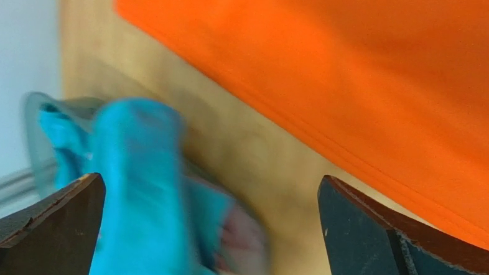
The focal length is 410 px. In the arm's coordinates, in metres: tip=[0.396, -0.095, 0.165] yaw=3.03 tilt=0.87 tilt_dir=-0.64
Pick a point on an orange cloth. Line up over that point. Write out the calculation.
Orange cloth: pixel (399, 26)
Spot straight below the gripper: (393, 88)
Error right in the image ~ -0.004 m
Error up in the image ~ 0.037 m
Image right, in the arm's axes = (cos(yaw), sin(yaw)) = (cos(3.03), sin(3.03)) = (-0.994, 0.111)
Image up, in the arm's axes = (-sin(yaw), cos(yaw)) = (-0.111, -0.994)
Move = error right * image right + error up * image up = -0.004 * (-0.994, 0.111) + 0.037 * (-0.111, -0.994) = (0.000, -0.037) m
Target = tip + move = (0.396, -0.095) + (0.000, -0.037) = (0.396, -0.132) m
Distance to move = sqrt(0.000**2 + (-0.037)**2) = 0.037 m
Lined up before moving (within 0.02 m)? 0.037 >= 0.02, so no
